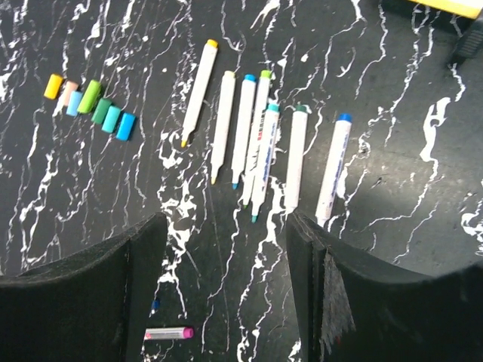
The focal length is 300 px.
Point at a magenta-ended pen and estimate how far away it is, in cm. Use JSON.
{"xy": [179, 332], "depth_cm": 31.1}
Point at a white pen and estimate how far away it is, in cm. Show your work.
Pixel: (210, 49)
Edge pixels: (183, 146), (213, 40)
Size in the image = √((213 - 183)² + (146 - 40)²) = 110 px
Physical size ≈ 11.1 cm
Distance = focal length × physical size / size in the image = 300 × 11.1 / 110 = 30.3 cm
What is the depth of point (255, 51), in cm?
29.1
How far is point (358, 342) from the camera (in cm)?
6.8
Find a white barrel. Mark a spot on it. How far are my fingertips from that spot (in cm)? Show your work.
Where the fingertips would meet: pixel (225, 217), depth ≈ 14.9 cm
White barrel: pixel (227, 90), depth ≈ 29.3 cm
Forward = object depth - fingertip depth = 29.3 - 14.9 = 14.4 cm
Right of the fingertips ≈ -0.6 cm
Down from the fingertips ≈ -10.9 cm
Distance = √(forward² + right² + down²) = √(14.4² + (-0.6)² + (-10.9)²) = 18.1 cm
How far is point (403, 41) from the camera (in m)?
0.245
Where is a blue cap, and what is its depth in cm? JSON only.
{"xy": [344, 117], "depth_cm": 25.3}
